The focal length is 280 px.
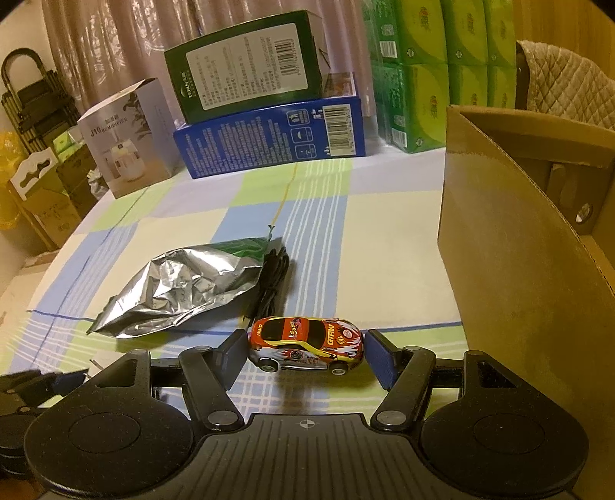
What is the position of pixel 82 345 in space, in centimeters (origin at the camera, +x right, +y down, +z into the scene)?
(-24.1, 8.5, 23.4)

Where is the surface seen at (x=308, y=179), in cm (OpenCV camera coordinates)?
(0.3, -11.2, 35.6)

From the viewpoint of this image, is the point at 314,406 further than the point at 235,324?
No

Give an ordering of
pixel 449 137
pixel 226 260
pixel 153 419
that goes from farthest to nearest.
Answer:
pixel 226 260
pixel 449 137
pixel 153 419

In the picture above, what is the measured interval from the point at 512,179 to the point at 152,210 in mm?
438

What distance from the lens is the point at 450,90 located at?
1.021ft

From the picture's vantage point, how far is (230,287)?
218mm

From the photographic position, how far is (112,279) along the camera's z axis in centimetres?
29.8

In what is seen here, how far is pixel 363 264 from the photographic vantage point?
245 mm

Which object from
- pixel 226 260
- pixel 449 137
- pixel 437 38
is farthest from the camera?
pixel 437 38

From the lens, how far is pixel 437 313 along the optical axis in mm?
199

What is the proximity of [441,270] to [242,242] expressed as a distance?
0.169 meters

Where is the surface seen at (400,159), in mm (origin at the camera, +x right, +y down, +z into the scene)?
(129, -148, 361)

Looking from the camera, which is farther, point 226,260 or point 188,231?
point 188,231

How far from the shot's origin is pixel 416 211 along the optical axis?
281 millimetres

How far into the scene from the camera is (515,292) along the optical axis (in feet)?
0.337

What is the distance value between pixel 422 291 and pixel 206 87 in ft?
1.185

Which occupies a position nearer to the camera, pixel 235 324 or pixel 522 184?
pixel 522 184

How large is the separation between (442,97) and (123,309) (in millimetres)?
452

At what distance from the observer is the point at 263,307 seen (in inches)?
8.15

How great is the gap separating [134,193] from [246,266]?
0.388 meters

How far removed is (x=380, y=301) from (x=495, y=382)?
0.148 meters

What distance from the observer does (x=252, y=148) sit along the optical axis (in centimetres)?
38.3
